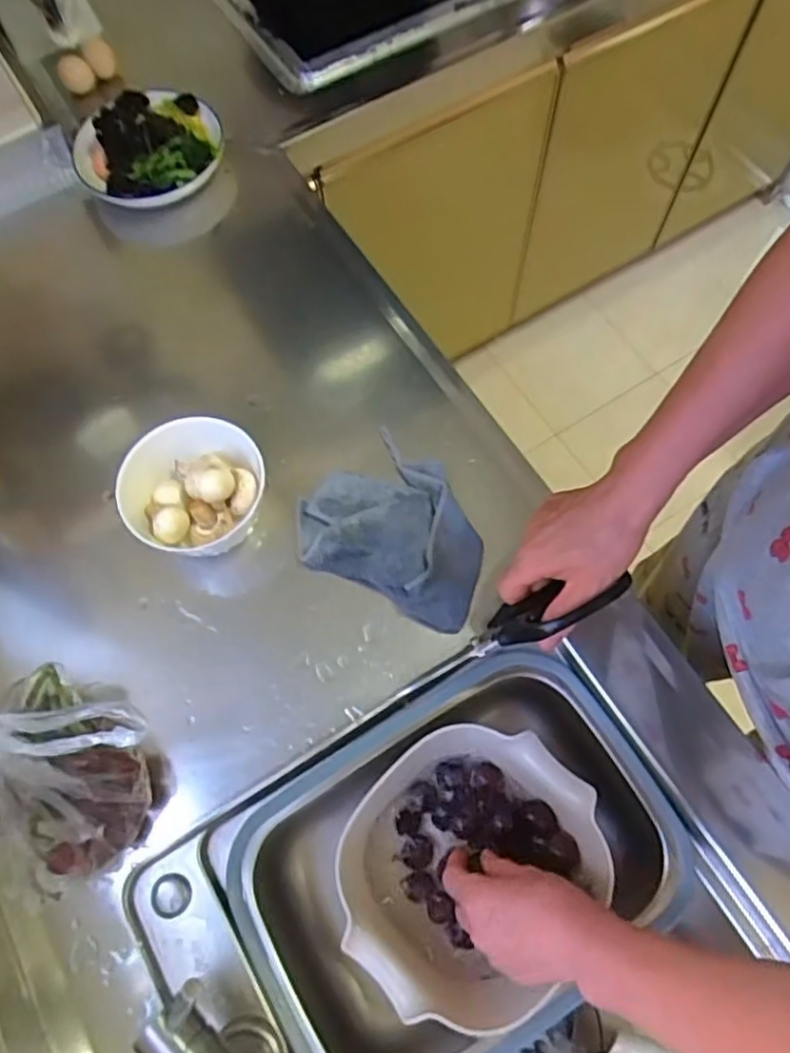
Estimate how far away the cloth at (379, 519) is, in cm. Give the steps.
Opposite edges: (300, 502), (475, 592)
True size ≈ 17.9 cm
Size in the image = sqrt((475 - 300)^2 + (592 - 502)^2) = 197 px
Focal length ≈ 670 px
Distance = focal length * true size / size in the image = 670 * 17.9 / 197 = 60.9 cm
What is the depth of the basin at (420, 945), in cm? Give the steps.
Opposite edges: (475, 723), (475, 1037)
True size ≈ 26.4 cm
Size in the image = 1037 - 723 = 314 px
Distance = focal length * true size / size in the image = 670 * 26.4 / 314 = 56.3 cm
